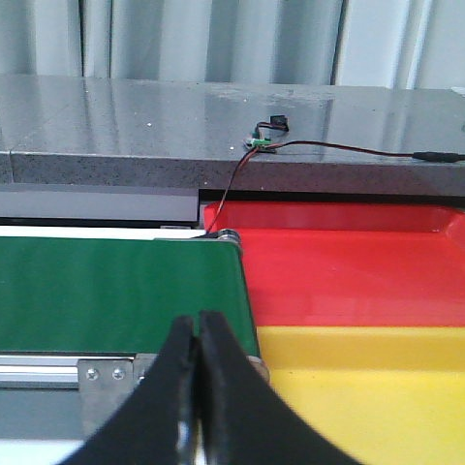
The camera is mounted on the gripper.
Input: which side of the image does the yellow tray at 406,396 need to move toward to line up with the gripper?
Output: left
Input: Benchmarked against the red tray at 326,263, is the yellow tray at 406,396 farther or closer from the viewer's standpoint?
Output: closer
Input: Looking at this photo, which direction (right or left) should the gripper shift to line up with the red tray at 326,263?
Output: right
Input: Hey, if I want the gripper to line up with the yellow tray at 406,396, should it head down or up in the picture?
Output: down
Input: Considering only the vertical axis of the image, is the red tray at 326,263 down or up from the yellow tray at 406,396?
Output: up
